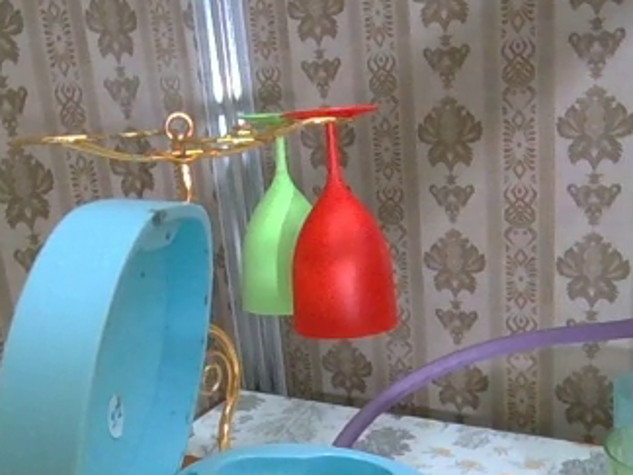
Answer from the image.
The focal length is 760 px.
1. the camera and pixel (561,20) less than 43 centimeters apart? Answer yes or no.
No
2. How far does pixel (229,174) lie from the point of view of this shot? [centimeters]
90.4 centimeters
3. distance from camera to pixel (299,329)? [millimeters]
590 millimeters
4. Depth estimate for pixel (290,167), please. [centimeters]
89.2 centimeters
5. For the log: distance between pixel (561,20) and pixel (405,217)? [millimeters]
244 millimeters
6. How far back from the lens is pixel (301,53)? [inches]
33.5 inches
